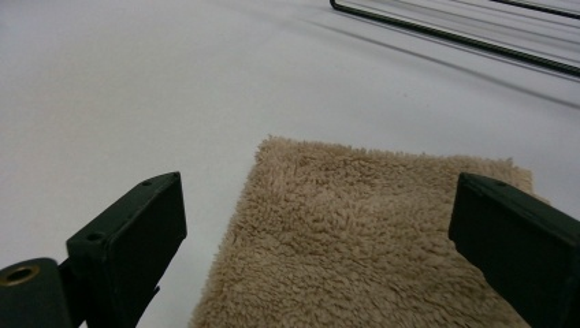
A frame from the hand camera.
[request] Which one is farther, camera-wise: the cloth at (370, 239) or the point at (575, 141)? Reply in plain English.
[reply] Out of the cloth at (370, 239) and the point at (575, 141), the one further from the camera is the point at (575, 141).
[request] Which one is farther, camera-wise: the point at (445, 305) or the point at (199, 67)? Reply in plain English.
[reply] Out of the point at (445, 305) and the point at (199, 67), the one further from the camera is the point at (199, 67).
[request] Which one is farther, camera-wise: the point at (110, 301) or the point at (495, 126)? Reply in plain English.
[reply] Out of the point at (110, 301) and the point at (495, 126), the one further from the camera is the point at (495, 126).
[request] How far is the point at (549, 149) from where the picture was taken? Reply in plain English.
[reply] The distance from the camera to the point at (549, 149) comes out to 6.0 inches.
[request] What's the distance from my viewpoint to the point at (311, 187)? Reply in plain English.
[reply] The point at (311, 187) appears at a camera distance of 5.8 inches.
